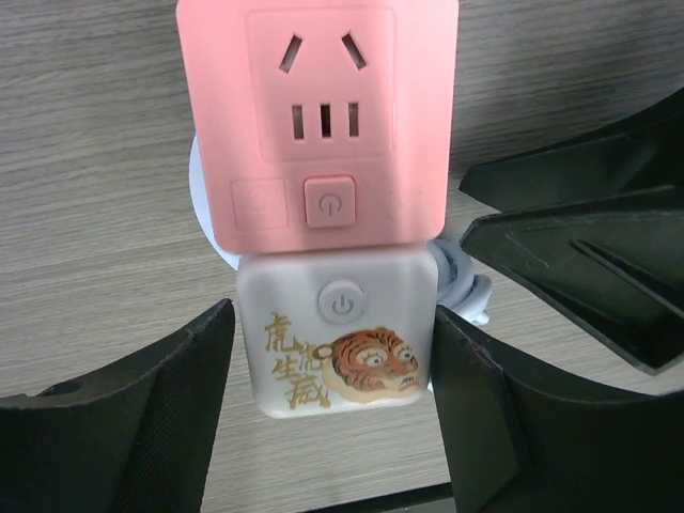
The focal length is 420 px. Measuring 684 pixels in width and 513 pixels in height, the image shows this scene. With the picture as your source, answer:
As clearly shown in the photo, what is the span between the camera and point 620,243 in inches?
5.14

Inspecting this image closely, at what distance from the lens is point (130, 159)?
0.579 feet

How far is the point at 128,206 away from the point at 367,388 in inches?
5.31

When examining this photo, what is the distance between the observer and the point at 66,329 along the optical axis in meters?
0.21

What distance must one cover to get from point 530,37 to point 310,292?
149mm

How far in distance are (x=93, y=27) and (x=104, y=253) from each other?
0.10 meters

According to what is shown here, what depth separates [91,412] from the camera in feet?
0.20

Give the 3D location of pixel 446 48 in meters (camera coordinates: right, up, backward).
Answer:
(0.022, 0.045, -0.089)

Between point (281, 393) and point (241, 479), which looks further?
point (241, 479)

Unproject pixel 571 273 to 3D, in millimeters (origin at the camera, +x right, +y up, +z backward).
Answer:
(79, -5, -144)

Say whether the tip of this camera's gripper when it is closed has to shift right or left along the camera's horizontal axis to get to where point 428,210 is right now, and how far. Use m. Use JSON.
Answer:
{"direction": "right", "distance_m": 0.024}

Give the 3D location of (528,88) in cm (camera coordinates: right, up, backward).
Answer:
(8.2, 7.5, -18.4)

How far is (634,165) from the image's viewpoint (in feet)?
0.54

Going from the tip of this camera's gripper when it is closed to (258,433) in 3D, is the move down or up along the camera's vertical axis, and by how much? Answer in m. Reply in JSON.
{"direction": "down", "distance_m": 0.092}

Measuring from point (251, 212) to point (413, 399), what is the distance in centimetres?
7.4

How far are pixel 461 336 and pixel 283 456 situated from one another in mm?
213

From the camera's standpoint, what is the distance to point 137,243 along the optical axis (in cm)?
19.4

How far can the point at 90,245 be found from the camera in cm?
19.2

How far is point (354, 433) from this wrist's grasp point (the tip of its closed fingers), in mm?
160

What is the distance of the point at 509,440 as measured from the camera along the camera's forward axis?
0.260 feet

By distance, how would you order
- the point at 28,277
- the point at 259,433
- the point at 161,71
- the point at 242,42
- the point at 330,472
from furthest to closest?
1. the point at 330,472
2. the point at 259,433
3. the point at 28,277
4. the point at 161,71
5. the point at 242,42

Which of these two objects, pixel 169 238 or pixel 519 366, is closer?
pixel 519 366

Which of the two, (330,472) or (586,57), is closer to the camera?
(586,57)

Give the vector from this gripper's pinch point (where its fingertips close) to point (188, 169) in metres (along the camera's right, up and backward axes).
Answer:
(-0.064, 0.057, -0.032)

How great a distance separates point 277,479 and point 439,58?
0.939ft

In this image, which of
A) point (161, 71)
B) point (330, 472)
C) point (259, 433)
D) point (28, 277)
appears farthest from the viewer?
point (330, 472)

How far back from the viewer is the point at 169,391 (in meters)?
0.09
